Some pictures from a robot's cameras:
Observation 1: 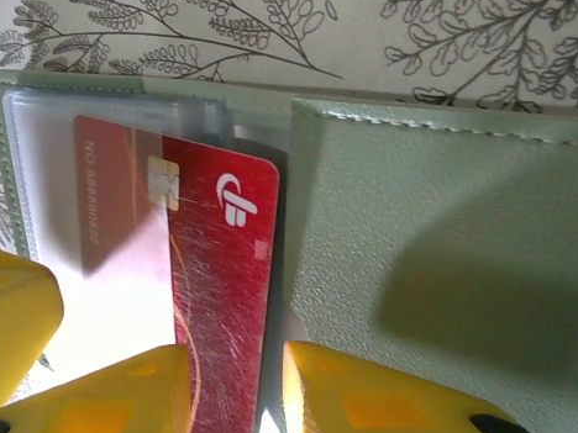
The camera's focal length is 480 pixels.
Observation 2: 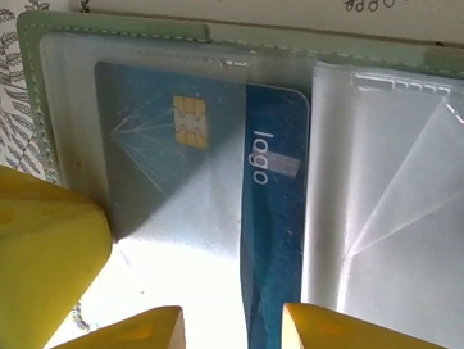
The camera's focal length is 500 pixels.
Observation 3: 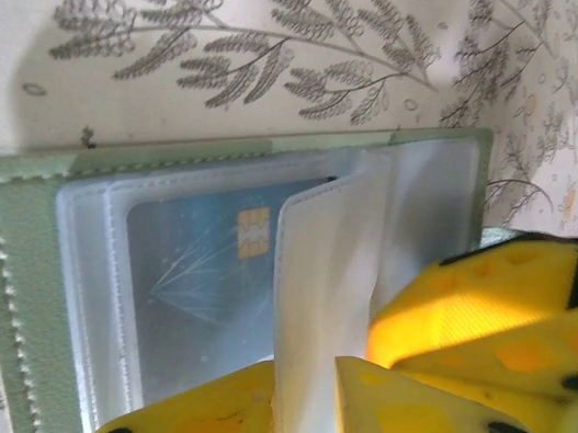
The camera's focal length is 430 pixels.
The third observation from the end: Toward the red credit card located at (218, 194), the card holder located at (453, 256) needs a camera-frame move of 3.9 cm left, 1.0 cm up and 1.9 cm forward.
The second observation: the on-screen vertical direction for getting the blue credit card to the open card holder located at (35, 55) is up
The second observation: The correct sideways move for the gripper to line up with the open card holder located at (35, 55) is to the left.
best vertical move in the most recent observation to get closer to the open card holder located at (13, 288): up
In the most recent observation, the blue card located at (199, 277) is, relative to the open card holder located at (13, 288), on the right.
